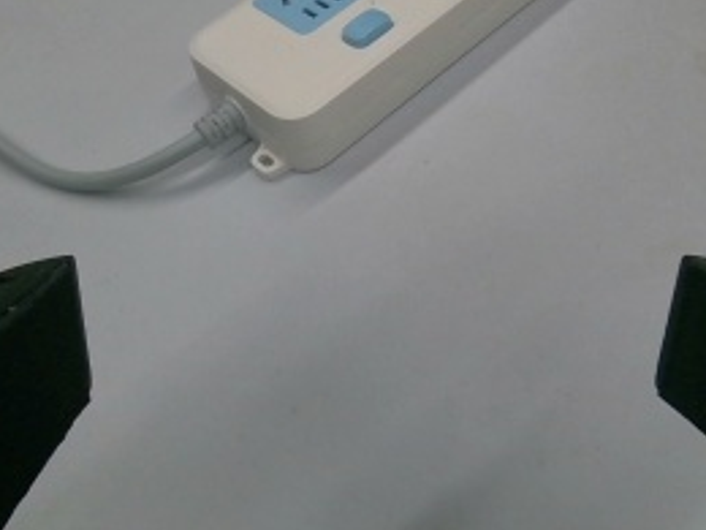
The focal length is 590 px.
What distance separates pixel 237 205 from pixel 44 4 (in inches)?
7.46

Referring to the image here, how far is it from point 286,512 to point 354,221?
97 millimetres

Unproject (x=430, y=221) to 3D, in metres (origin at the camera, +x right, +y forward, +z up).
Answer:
(0.026, 0.202, 0.015)

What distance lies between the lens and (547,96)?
224 millimetres

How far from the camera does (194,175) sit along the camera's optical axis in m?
0.23

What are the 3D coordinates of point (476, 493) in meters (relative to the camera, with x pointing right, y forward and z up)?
(0.032, 0.155, -0.060)

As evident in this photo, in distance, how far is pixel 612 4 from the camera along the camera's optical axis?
0.24m

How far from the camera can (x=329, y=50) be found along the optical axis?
0.694ft

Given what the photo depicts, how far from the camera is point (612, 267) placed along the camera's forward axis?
0.18 m

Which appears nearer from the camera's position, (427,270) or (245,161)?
(427,270)

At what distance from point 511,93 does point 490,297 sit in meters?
0.09

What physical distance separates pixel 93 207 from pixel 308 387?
0.379 feet

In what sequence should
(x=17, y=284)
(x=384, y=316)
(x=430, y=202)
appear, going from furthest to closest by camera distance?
(x=430, y=202) → (x=384, y=316) → (x=17, y=284)

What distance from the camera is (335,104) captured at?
20.1 cm

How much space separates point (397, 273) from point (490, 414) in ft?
0.17

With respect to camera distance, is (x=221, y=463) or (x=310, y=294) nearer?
(x=221, y=463)

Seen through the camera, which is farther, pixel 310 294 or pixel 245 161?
pixel 245 161

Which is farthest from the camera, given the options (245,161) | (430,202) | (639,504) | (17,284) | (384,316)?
(245,161)

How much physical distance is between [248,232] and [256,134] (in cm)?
3.9

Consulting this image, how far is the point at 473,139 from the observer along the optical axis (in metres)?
0.22

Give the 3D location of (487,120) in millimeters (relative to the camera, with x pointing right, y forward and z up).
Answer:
(50, 222, 54)

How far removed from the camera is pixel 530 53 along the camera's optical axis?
0.779 feet

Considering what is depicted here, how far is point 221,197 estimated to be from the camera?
21.9 centimetres
